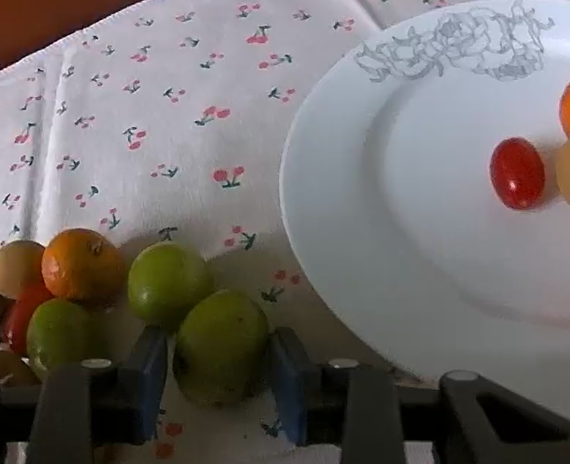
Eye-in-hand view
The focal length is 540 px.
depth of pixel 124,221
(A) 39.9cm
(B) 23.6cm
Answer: B
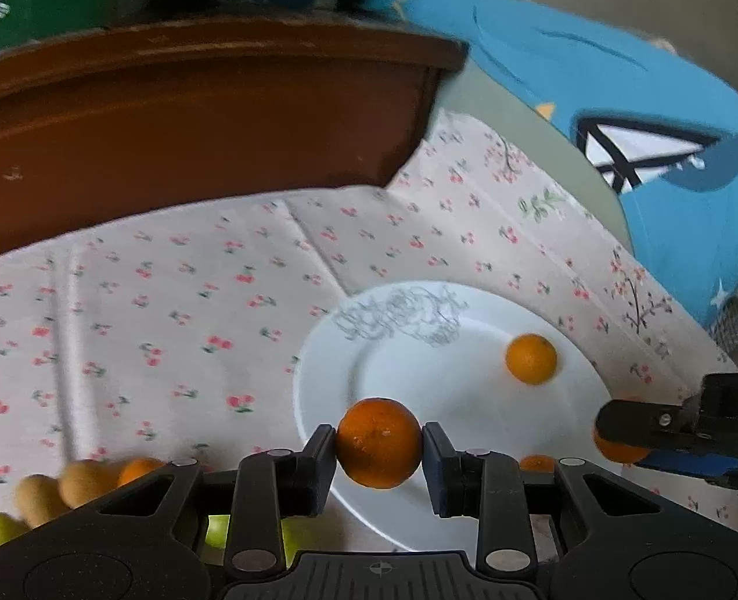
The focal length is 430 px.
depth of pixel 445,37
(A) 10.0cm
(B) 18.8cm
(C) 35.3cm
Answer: C
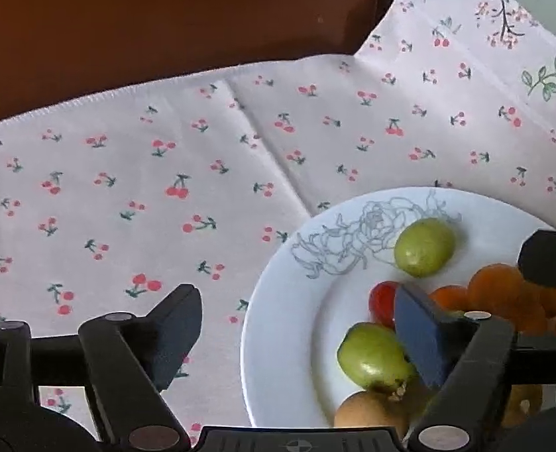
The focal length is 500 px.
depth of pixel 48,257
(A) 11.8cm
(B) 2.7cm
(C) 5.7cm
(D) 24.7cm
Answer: D
